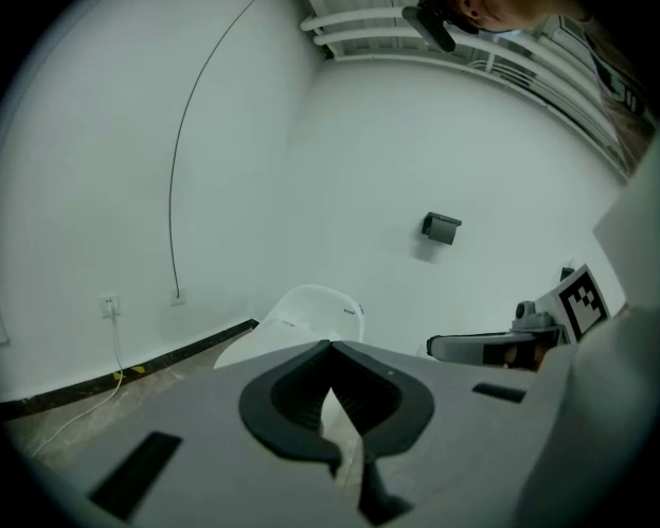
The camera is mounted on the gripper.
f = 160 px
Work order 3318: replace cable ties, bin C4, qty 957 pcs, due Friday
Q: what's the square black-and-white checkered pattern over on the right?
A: It's a fiducial marker, the AprilTag or ArUco kind.
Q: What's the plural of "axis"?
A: The plural of "axis" is "axes".
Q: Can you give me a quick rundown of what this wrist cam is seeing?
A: It's a wide fisheye view of a pale-walled room, with dark gripper jaws in the foreground and a white chair-like seat behind them. A small dark box-shaped fixture is on the back wall, and a black-and-white marker panel is off to the right. Part of a person shows at the top, near some white pipes or rails.
Q: What's the z-distance of point (279, 223) from the camera? Tell me briefly.
A: About 1108 millimetres.
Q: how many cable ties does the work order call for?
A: It calls for 957 pcs.
Q: Could you work out the distance between the point at pixel (307, 319) and point (278, 142)? Tell me briefly.
A: My estimate is 1198 millimetres.
Q: What is the depth value of the point at pixel (307, 319)? Tell me briefly.
A: About 682 millimetres.
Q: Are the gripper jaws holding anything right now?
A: No, there's nothing visible gripped between them.
